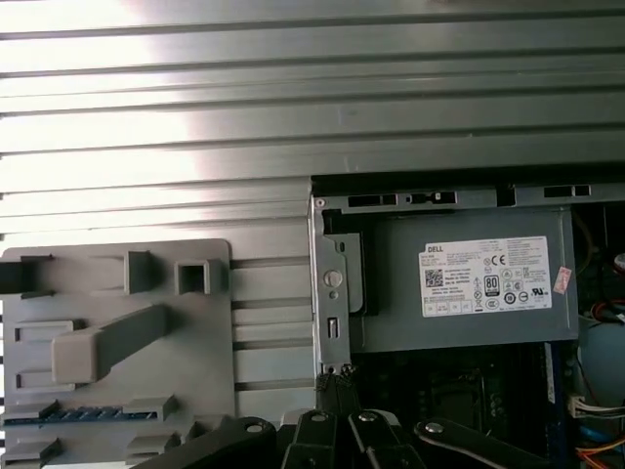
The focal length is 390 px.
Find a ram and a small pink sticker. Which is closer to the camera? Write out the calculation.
Ram: pixel (78, 415), depth ≈ 34.9 cm
Small pink sticker: pixel (562, 282), depth ≈ 22.6 cm
Depths: 22.6 < 34.9
Closer to the camera: small pink sticker
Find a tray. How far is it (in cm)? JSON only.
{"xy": [209, 342], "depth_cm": 36.9}
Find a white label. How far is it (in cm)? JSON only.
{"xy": [484, 276], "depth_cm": 22.5}
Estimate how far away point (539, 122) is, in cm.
38.7
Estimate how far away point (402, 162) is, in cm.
38.3
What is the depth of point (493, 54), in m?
0.388
